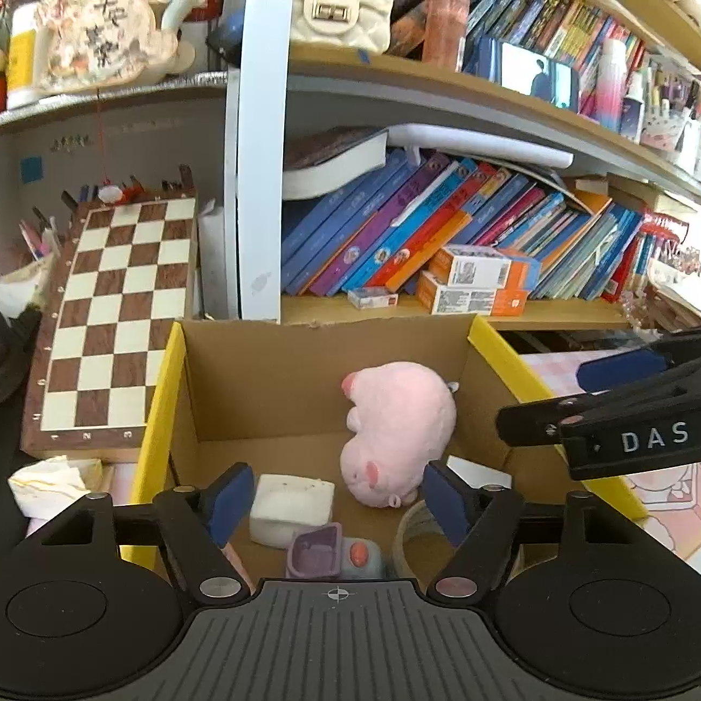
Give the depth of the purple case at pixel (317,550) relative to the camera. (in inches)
8.4 in from the camera.

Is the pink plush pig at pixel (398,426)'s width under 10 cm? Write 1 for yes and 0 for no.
1

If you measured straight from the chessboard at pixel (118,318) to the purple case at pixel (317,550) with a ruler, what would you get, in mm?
My estimate is 250 mm.

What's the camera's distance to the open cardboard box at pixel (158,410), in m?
It's about 0.192 m away.

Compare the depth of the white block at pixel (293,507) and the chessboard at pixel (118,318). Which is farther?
It's the chessboard.

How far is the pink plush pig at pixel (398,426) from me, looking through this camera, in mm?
It's 269 mm away.

